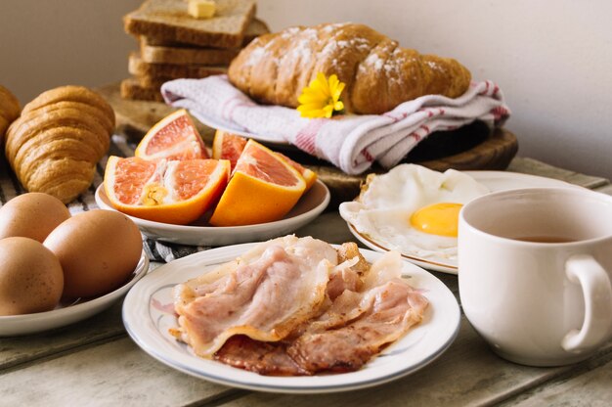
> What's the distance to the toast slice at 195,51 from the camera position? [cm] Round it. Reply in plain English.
107 cm from the camera.
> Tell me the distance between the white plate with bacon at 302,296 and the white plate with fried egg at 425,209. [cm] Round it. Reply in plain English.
roughly 16 cm
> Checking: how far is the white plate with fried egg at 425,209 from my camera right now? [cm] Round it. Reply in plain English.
Its depth is about 73 cm.
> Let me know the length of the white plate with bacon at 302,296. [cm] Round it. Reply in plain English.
Best guess, 18 cm.
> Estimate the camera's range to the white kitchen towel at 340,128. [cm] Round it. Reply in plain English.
It's about 81 cm away.
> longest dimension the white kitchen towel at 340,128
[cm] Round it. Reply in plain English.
That's around 25 cm.
